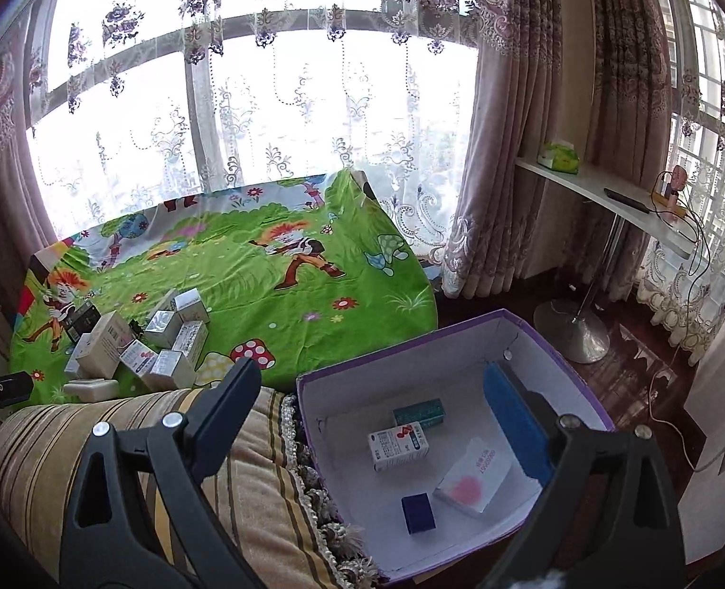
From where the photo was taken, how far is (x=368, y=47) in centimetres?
63.9

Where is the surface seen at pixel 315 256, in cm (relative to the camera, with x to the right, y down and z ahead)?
(-8.7, -6.9, 53.1)

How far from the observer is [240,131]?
696 millimetres

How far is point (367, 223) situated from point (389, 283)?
0.134 meters

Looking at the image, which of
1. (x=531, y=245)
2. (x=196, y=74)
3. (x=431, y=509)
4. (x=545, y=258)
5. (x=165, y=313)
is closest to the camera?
(x=431, y=509)

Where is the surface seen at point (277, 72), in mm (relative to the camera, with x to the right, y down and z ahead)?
(-245, -613, 619)

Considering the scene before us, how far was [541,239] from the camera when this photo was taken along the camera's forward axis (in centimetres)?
118.2

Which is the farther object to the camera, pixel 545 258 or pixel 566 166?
pixel 545 258

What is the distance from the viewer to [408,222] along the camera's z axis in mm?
1098

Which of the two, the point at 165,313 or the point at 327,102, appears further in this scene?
the point at 327,102

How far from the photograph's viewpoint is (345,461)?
0.324 m

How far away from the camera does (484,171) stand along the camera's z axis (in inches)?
33.26

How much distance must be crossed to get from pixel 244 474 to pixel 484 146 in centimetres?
99.6

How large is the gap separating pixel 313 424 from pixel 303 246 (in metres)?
0.352

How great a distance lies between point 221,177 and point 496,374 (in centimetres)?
87.8

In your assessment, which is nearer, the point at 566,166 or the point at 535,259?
the point at 566,166

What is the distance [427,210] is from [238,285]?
0.841 meters

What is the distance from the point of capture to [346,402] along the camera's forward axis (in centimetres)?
36.8

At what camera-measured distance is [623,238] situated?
997 millimetres

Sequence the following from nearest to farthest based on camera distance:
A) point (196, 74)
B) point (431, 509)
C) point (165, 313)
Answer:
point (431, 509)
point (165, 313)
point (196, 74)

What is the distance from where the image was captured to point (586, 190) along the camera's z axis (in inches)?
23.99

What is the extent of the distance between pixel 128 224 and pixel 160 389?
0.641 meters

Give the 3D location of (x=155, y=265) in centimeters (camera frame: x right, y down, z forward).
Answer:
(-46.5, -5.8, 53.6)
